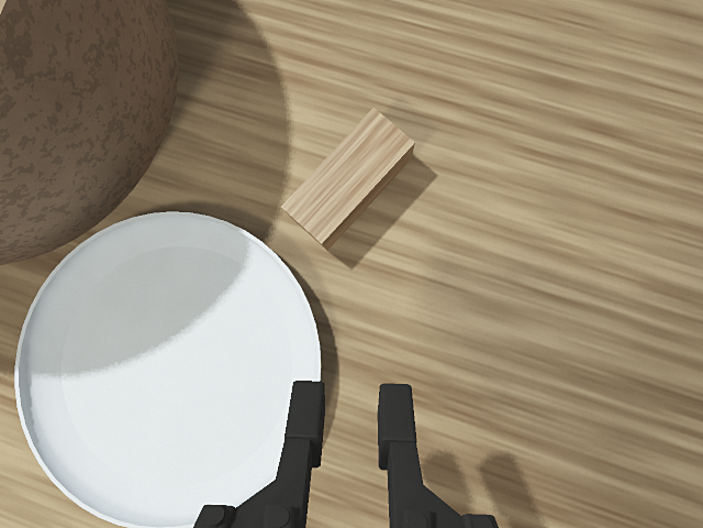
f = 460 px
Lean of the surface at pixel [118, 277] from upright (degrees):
90
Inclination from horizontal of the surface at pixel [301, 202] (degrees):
0
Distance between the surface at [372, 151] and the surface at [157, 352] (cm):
14.6
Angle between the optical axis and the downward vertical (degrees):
7
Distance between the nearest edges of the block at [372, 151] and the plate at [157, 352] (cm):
1.8
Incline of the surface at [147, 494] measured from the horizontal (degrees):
20
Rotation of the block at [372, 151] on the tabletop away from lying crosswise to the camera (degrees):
47
